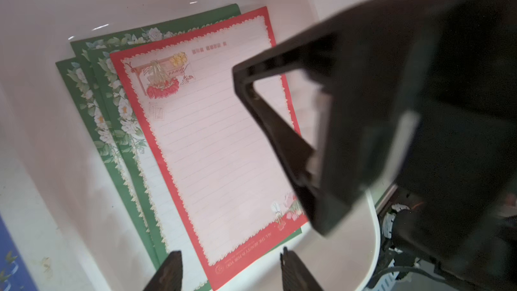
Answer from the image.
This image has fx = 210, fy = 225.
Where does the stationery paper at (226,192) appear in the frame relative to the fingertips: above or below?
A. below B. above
B

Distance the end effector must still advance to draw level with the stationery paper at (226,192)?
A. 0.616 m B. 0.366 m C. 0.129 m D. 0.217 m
C

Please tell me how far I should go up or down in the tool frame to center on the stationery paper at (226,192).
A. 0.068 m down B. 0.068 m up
A

